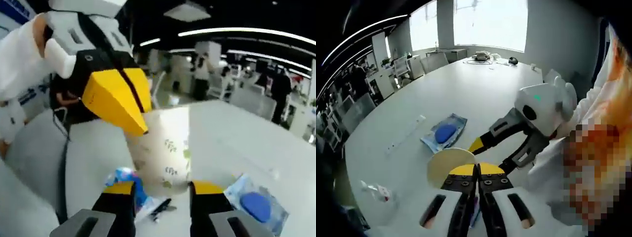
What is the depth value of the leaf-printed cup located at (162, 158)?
0.094 meters
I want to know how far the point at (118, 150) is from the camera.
0.442 meters
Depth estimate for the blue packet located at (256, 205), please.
0.196 meters
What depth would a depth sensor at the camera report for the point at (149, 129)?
0.089 meters
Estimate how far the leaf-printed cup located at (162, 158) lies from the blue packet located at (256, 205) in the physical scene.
0.319 meters
